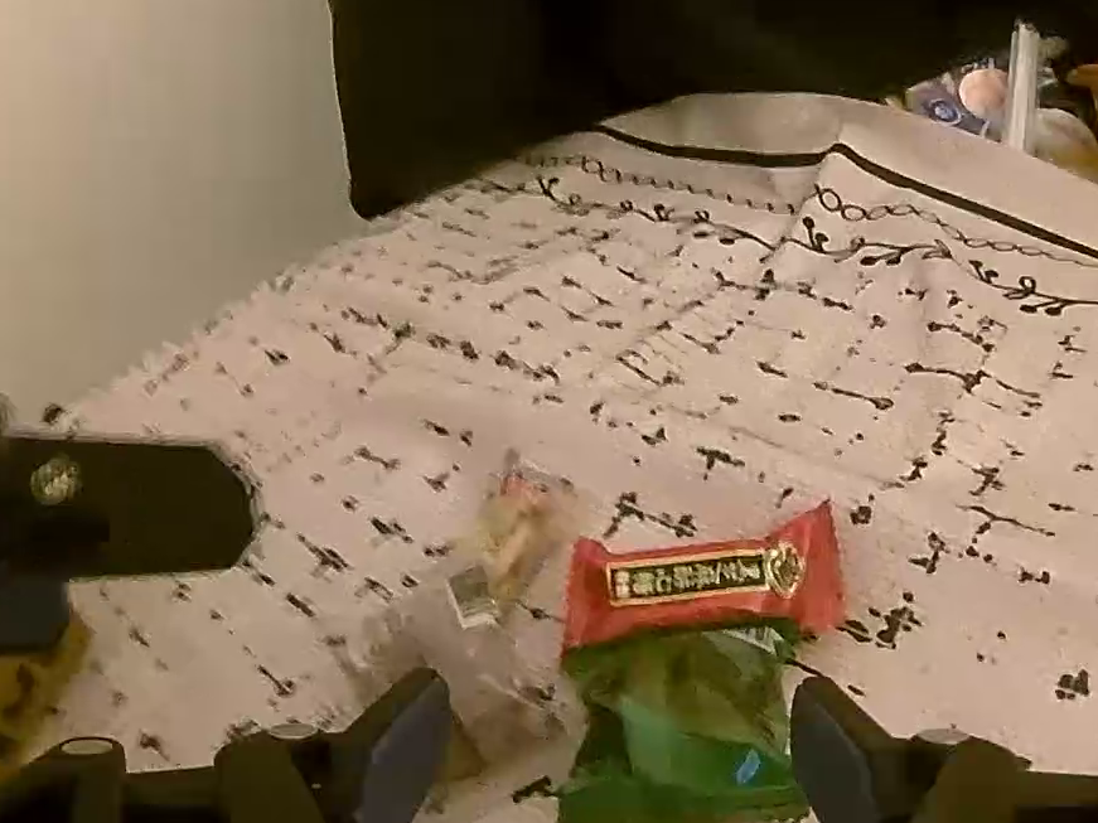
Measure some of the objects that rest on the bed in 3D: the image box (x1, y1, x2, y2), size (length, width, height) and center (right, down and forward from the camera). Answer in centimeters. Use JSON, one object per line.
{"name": "clear plastic packet", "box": [344, 450, 579, 781], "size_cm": [10.3, 4.8, 2.6], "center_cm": [-2.0, 4.3, 23.8]}

